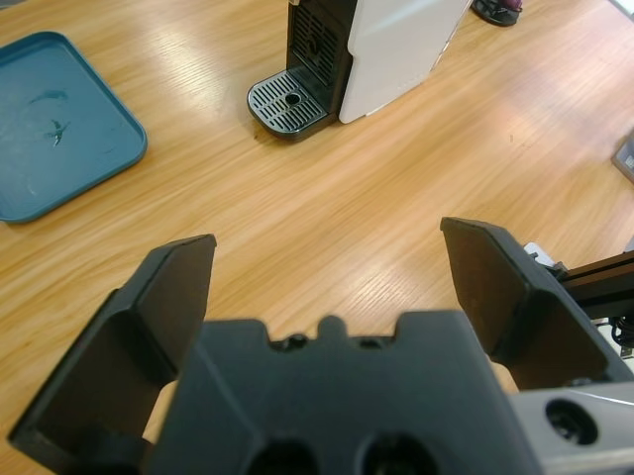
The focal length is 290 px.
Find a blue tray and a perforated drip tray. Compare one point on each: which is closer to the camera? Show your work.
Blue tray: at (69, 136), depth ≈ 32.1 cm
Perforated drip tray: at (282, 106), depth ≈ 35.7 cm
Compare the depths: 32.1 < 35.7
Closer to the camera: blue tray
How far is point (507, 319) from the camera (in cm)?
8.0
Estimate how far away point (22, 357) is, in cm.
25.3
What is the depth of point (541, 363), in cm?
7.4
